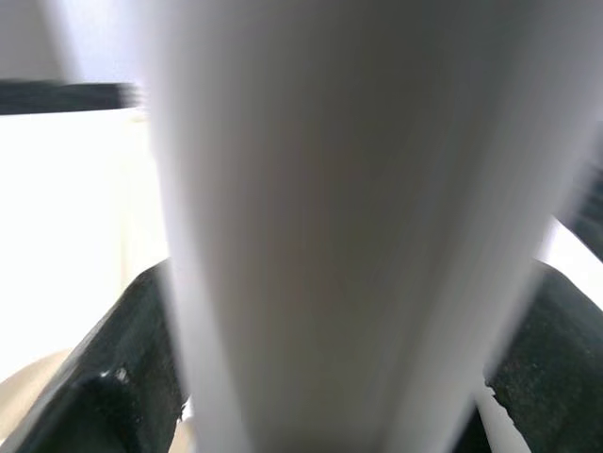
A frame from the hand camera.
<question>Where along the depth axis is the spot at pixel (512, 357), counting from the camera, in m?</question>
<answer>The camera is 0.068 m from the spot at pixel (512, 357).</answer>
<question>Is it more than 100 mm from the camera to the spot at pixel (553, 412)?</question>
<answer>No</answer>
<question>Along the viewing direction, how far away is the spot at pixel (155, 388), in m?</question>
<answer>Somewhere near 0.063 m.</answer>
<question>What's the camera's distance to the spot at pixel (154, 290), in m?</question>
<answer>I'd say 0.068 m.</answer>
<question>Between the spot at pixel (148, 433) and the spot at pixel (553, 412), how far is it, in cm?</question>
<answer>Roughly 6.7 cm.</answer>
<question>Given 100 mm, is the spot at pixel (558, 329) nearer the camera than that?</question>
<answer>Yes</answer>
